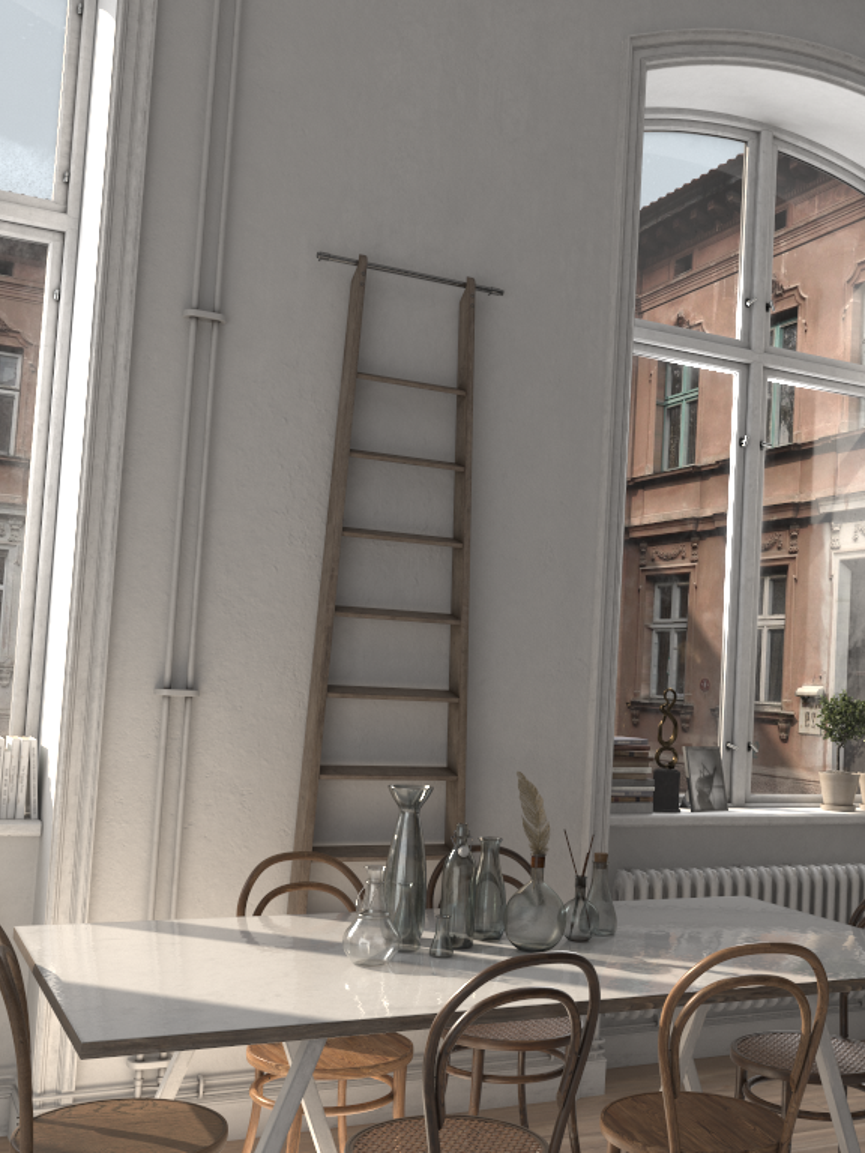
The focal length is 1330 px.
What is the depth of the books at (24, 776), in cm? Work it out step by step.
Edges: (25, 736), (24, 818)
Actual span ≈ 25.6 cm
Span in the image = √((25 - 24)² + (818 - 736)²) = 82 px
Depth = focal length · actual span / span in the image = 1330 · 25.6 / 82 = 415.2 cm
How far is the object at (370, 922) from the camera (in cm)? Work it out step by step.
Edges: (384, 867), (351, 962)
Actual span ≈ 23.0 cm
Span in the image = √((384 - 351)² + (962 - 867)²) = 101 px
Depth = focal length · actual span / span in the image = 1330 · 23.0 / 101 = 302.9 cm
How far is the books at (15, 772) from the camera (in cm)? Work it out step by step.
Edges: (15, 736), (13, 818)
Actual span ≈ 25.7 cm
Span in the image = √((15 - 13)² + (818 - 736)²) = 82 px
Depth = focal length · actual span / span in the image = 1330 · 25.7 / 82 = 416.8 cm
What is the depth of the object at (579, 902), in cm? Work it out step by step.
Edges: (590, 836), (589, 939)
Actual span ≈ 26.9 cm
Span in the image = √((590 - 589)² + (939 - 836)²) = 103 px
Depth = focal length · actual span / span in the image = 1330 · 26.9 / 103 = 347.3 cm
